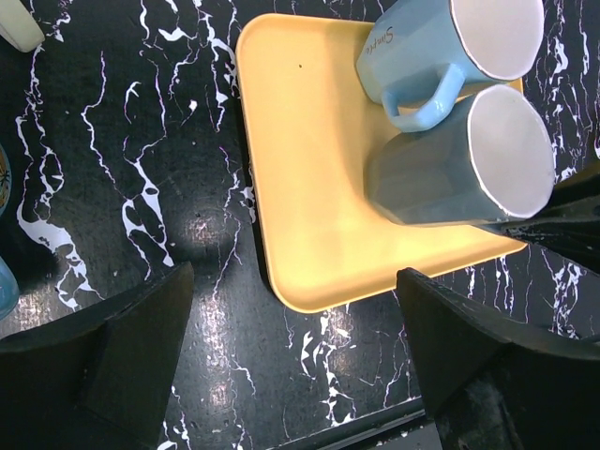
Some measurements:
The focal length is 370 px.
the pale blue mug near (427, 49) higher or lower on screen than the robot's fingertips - higher
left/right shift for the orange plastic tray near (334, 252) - right: 2.8 cm
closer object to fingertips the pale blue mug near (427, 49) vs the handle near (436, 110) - the handle
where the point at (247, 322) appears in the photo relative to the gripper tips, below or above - below
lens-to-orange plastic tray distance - 29.5 cm
